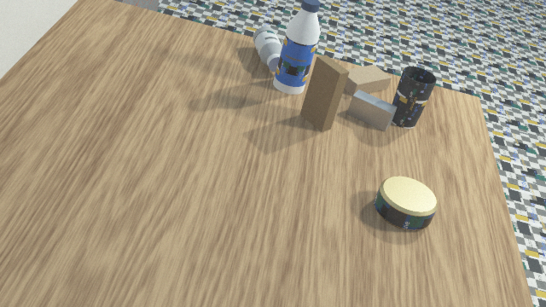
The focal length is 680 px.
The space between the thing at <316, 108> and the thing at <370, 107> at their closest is 6.3 cm.
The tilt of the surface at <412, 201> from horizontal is 0 degrees.
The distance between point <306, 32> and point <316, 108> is 12.8 cm.
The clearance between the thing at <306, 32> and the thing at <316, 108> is 5.5 cm.
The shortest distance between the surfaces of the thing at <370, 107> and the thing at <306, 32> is 8.9 cm.
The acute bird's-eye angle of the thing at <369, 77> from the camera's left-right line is 37 degrees.
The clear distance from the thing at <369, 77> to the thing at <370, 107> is 4.1 cm.
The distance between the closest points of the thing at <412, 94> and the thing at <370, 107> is 0.8 cm.
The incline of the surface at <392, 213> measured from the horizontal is 90 degrees.
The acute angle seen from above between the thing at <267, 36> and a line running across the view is 77 degrees.
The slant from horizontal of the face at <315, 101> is 90 degrees.
